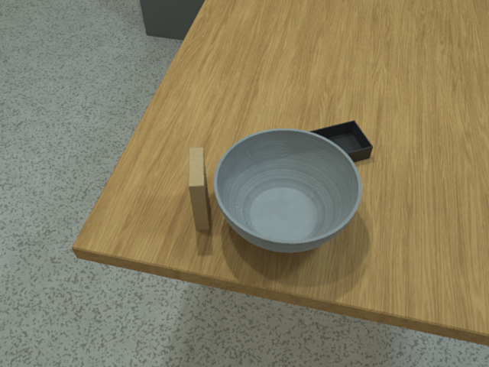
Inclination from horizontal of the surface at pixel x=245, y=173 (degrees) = 54
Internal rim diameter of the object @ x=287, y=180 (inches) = 6.7
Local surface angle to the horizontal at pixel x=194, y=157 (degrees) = 0
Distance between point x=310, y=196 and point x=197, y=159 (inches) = 6.7
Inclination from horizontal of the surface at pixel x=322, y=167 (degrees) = 60
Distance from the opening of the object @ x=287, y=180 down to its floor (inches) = 2.8
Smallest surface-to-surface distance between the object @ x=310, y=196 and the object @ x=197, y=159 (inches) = 0.4
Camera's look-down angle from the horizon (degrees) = 51
